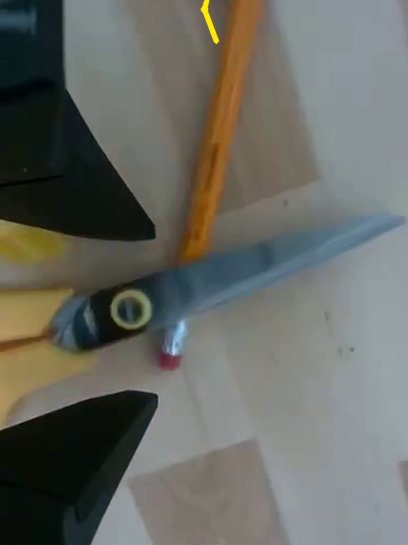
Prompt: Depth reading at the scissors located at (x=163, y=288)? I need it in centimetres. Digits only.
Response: 10.1

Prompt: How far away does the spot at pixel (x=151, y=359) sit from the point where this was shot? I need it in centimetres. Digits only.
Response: 11.7

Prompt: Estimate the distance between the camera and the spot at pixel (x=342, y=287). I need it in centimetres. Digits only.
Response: 11.3

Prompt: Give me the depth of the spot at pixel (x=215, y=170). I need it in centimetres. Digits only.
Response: 10.1

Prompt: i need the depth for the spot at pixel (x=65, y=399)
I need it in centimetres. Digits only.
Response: 12.0

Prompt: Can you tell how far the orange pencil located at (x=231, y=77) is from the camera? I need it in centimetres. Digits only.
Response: 9.7

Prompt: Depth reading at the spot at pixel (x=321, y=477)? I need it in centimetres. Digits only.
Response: 12.6

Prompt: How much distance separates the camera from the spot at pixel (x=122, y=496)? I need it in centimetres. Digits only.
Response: 12.8

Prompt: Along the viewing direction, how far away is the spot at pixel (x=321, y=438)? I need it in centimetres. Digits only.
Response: 12.3

